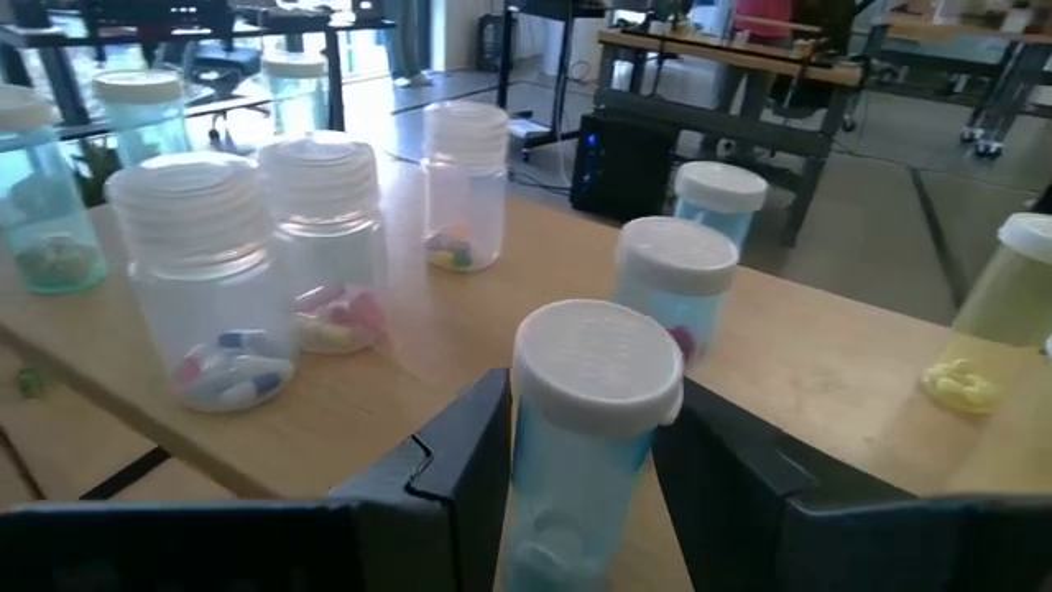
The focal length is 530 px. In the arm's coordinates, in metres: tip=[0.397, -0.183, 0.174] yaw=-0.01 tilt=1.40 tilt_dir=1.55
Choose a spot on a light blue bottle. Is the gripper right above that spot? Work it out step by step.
Light blue bottle: at (594, 431)
Where the gripper would land: (587, 387)
Gap right in the picture: about -0.003 m
Gap up in the picture: about -0.028 m
Picture right, in the arm's axes = (cos(yaw), sin(yaw)) = (cos(-0.01), sin(-0.01)) = (1.000, -0.010)
Picture up, in the arm's axes = (-sin(yaw), cos(yaw)) = (0.010, 1.000)
Move = gap right * picture right + gap up * picture up = -0.003 * (1.000, -0.010) + (-0.028) * (0.010, 1.000) = (-0.003, -0.028) m
Target = tip + move = (0.397, -0.183) + (-0.003, -0.028) = (0.394, -0.211) m
Length of the move = sqrt((-0.003)^2 + (-0.028)^2) = 0.028 m
Lined up (within 0.02 m)? 0.028 >= 0.02, so no
